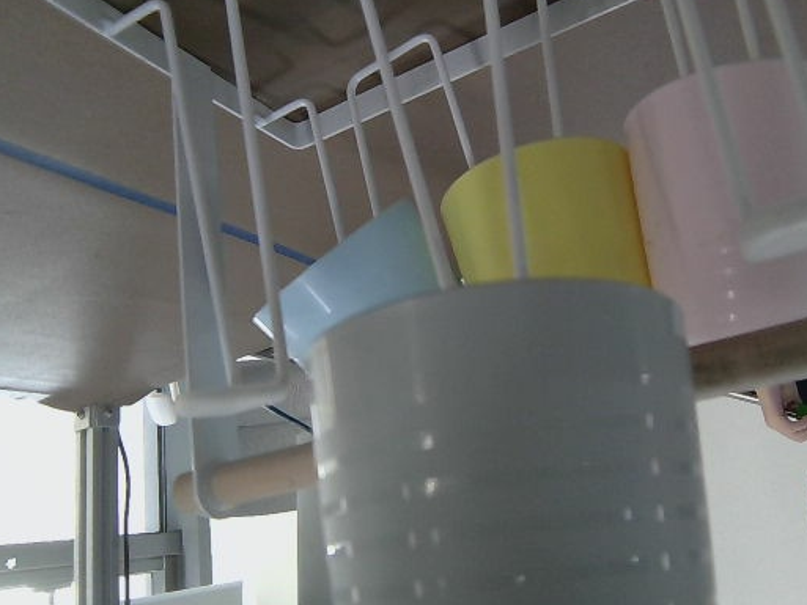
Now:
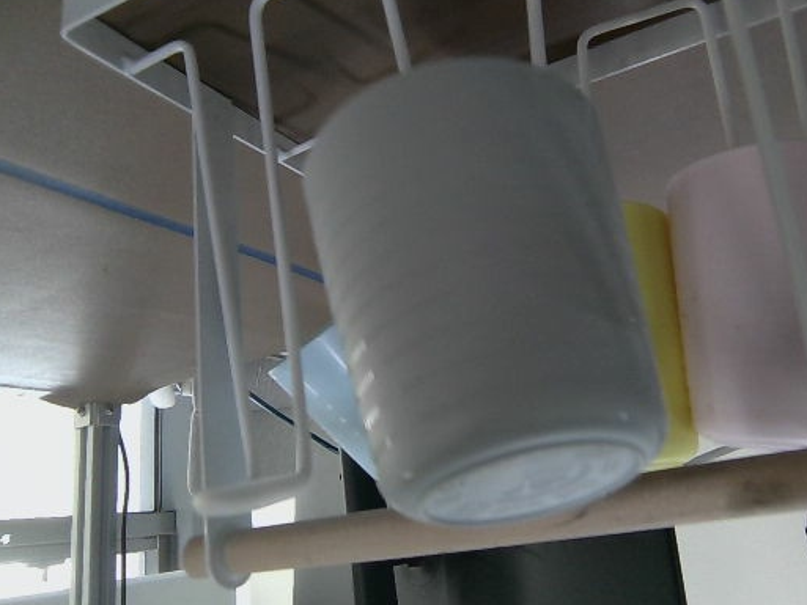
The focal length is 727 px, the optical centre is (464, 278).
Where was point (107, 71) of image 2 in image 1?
[87, 32]
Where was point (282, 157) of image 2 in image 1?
[261, 124]
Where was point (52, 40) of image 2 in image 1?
[34, 2]
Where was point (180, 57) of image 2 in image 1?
[156, 16]
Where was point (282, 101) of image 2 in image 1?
[258, 66]
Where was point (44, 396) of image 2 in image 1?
[44, 399]
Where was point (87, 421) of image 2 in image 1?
[86, 424]
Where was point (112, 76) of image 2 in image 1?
[92, 37]
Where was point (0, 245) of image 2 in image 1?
out of view
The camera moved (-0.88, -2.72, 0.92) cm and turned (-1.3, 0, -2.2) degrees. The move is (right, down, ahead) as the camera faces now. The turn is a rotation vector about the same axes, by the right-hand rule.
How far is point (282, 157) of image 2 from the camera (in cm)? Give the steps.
Same point in image 1: (261, 124)
Lens distortion: small
Without the rotation = (261, 124) rotated by (1.3, 0, 2.2) degrees = (266, 99)
Shift in y = 99 - 157 = -58 px
Pixels from centre = 99 - 278 = -179 px
Depth = (focal length · move down - pixels from centre · move ahead) / shift = (727 · (-2.72) - (-179) · 0.92) / (-58) = (-1977.44 - (-164.68)) / (-58) = -1812.76 / (-58) = 31.3 cm
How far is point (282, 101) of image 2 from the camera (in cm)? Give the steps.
Same point in image 1: (258, 66)
Lens distortion: small
Without the rotation = (258, 66) rotated by (1.3, 0, 2.2) degrees = (265, 40)
Shift in y = 40 - 101 = -61 px
Pixels from centre = 40 - 278 = -238 px
Depth = (focal length · move down - pixels from centre · move ahead) / shift = (727 · (-2.72) - (-238) · 0.92) / (-61) = (-1977.44 - (-218.96)) / (-61) = -1758.48 / (-61) = 28.8 cm
